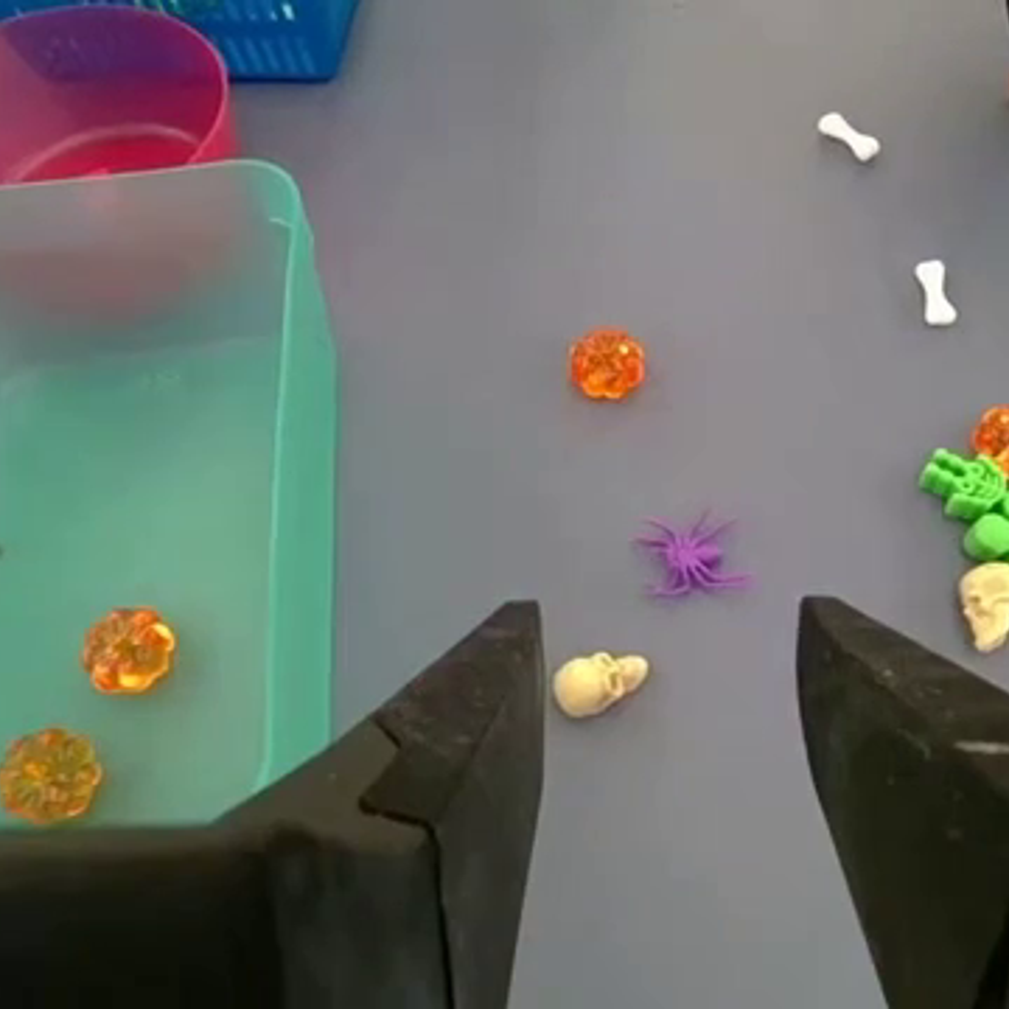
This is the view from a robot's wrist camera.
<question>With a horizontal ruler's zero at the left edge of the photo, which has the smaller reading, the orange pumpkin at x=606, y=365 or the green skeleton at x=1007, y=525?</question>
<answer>the orange pumpkin</answer>
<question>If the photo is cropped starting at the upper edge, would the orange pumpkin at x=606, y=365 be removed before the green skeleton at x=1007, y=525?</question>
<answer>yes</answer>
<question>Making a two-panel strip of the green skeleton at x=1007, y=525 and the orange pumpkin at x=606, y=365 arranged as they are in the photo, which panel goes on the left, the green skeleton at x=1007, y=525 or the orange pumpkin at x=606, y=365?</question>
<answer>the orange pumpkin</answer>
